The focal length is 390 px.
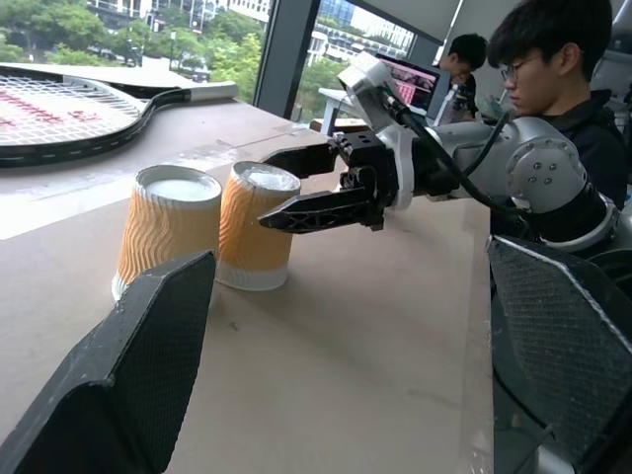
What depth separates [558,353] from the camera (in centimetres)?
7.0

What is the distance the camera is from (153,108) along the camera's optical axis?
0.577m

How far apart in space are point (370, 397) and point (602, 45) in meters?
0.970

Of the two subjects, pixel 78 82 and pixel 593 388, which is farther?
pixel 78 82

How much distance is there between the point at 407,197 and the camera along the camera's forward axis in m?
0.278

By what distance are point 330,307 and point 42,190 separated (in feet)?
0.870

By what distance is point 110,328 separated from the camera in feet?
0.210

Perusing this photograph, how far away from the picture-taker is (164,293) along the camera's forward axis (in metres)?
0.071

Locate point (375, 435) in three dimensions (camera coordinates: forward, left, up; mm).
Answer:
(214, -33, -110)

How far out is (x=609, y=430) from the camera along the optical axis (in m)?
0.063

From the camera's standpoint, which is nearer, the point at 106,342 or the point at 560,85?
the point at 106,342

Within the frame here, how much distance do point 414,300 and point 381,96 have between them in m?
0.178

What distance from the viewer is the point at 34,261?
250mm

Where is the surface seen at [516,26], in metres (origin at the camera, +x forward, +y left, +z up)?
(0.855, -0.444, 0.468)

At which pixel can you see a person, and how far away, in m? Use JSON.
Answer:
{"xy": [553, 70], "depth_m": 0.848}

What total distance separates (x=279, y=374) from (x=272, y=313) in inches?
2.20

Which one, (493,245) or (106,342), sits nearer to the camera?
(106,342)

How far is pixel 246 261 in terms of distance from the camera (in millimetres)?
292
